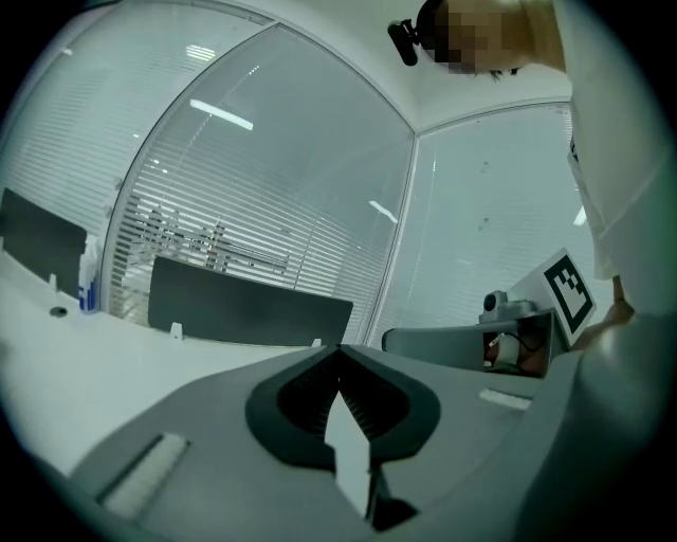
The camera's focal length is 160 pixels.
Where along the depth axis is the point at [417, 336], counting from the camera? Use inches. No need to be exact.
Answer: It's 4 inches away.
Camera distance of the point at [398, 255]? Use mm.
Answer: It's 888 millimeters away.
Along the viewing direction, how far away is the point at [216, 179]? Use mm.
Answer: About 385 millimeters.
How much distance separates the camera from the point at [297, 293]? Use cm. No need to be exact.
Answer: That's 58 centimeters.
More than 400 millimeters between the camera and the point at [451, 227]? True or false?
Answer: True
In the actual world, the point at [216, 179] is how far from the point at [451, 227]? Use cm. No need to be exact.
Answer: Around 97 centimeters, point to point.
